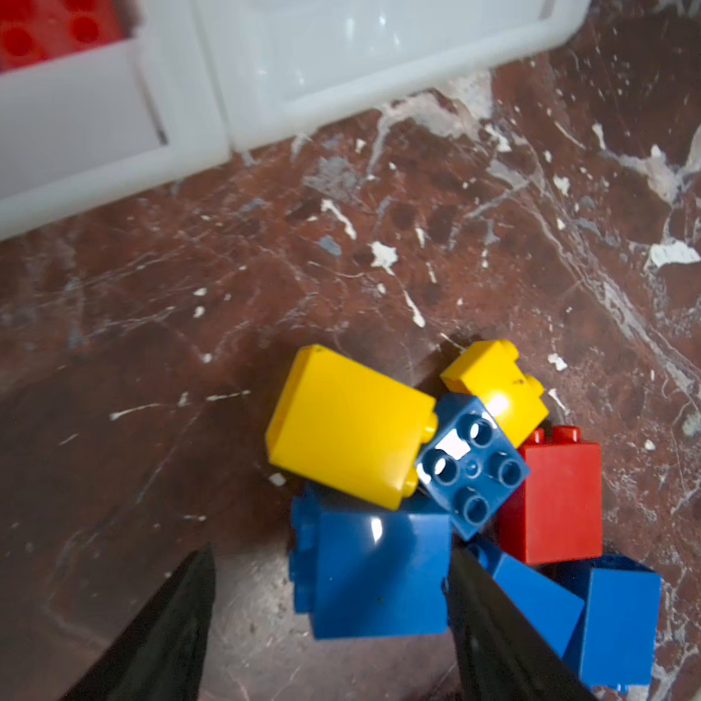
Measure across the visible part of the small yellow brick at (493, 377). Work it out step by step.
Physical span ≈ 3.5 cm
Edge pixels: (464, 352), (542, 420)
Apparent span = √((542 - 464)² + (420 - 352)²) = 103 px
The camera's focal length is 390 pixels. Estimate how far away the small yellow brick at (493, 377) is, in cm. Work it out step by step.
Depth = focal length × physical span / apparent span = 390 × 3.5 / 103 = 13.3 cm
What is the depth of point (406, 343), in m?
0.145
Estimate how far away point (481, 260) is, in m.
0.152
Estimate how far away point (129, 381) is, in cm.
12.6
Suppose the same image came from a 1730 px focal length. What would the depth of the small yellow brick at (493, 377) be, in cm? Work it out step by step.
Depth = focal length × physical span / apparent span = 1730 × 3.5 / 103 = 58.8 cm
